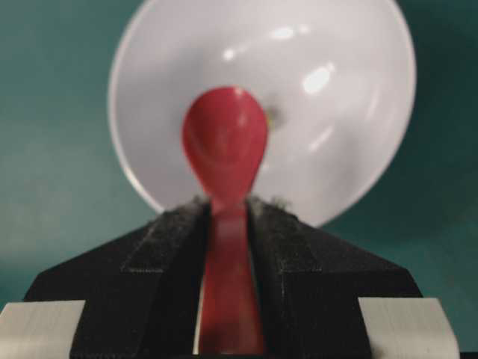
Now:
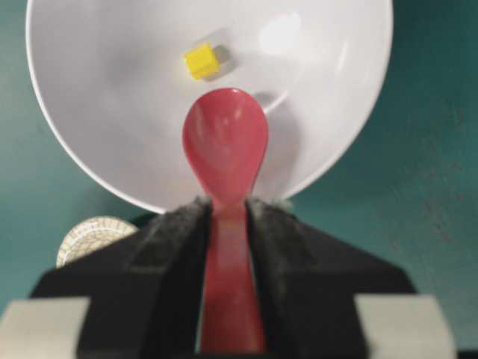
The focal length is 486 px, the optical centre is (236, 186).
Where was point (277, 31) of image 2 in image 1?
[316, 86]
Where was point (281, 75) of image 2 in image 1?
[322, 122]
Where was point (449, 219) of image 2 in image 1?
out of view
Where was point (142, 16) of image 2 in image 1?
[201, 83]
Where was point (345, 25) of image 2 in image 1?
[373, 69]
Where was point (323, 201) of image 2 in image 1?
[372, 240]
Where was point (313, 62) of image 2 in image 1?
[349, 107]
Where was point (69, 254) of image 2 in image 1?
hidden
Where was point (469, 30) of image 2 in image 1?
out of view
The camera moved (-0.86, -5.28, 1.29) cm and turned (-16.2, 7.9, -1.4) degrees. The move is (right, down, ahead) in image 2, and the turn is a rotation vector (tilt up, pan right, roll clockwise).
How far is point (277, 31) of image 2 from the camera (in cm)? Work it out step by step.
Match in image 1: (316, 86)
Lens distortion: small
Corrected for the turn = (316, 86) rotated by (16.2, -7.9, 1.4) degrees = (257, -67)
Parallax in y = -67 - 31 = -98 px
Pixels from centre = -67 - 186 = -253 px
Depth = (focal length * move down - pixels from centre * move ahead) / parallax = (486 * (-5.28) - (-253) * 1.29) / (-98) = (-2566.08 - (-326.37)) / (-98) = -2239.71 / (-98) = 22.9 cm
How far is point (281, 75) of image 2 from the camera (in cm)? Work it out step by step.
Match in image 1: (322, 122)
Lens distortion: small
Corrected for the turn = (322, 122) rotated by (16.2, -7.9, 1.4) degrees = (261, -24)
Parallax in y = -24 - 75 = -99 px
Pixels from centre = -24 - 186 = -210 px
Depth = (focal length * move down - pixels from centre * move ahead) / parallax = (486 * (-5.28) - (-210) * 1.29) / (-99) = (-2566.08 - (-270.9)) / (-99) = -2295.18 / (-99) = 23.2 cm
